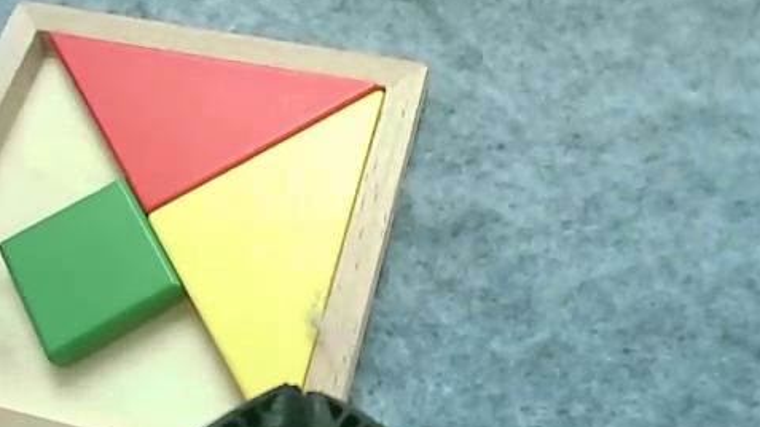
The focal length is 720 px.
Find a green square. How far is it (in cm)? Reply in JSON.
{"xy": [94, 274], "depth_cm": 17.0}
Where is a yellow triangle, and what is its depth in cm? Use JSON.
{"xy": [254, 239], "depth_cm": 17.2}
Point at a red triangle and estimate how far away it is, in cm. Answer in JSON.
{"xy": [182, 118], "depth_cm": 18.7}
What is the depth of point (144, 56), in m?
0.20
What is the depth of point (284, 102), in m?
0.19
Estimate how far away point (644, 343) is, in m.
0.16
